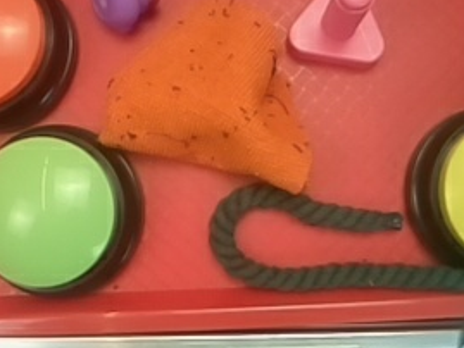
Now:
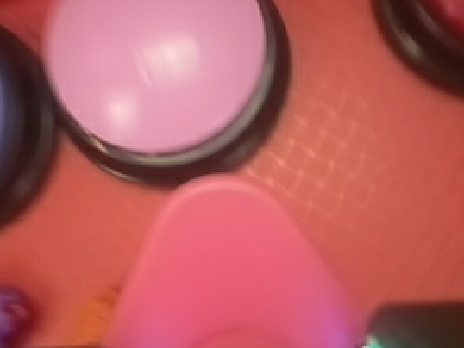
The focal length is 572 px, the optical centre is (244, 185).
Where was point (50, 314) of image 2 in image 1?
[168, 12]
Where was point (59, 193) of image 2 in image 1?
out of view
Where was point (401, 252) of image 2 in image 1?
[416, 24]
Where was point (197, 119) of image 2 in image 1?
out of view
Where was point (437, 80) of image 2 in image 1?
out of view
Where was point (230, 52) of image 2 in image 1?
out of view
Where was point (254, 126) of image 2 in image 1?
out of view
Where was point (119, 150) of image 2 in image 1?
out of view
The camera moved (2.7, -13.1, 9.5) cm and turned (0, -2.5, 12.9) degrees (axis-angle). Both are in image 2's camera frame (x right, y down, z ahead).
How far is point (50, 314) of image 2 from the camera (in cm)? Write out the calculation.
Same point in image 1: (168, 12)
Lens distortion: small
Corrected for the turn = (168, 12) rotated by (0, 2.5, -12.9) degrees = (157, 31)
Parallax in y = 31 - 314 = -283 px
Pixels from centre = 31 - 185 = -154 px
Depth = (focal length · move down - pixels from centre · move ahead) / parallax = (572 · (-13.1) - (-154) · 9.5) / (-283) = (-7493.2 - (-1463)) / (-283) = -6030.2 / (-283) = 21.3 cm
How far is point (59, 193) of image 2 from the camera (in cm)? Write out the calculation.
Same point in image 1: out of view, so can't triangulate
Depth ≈ 21.4 cm
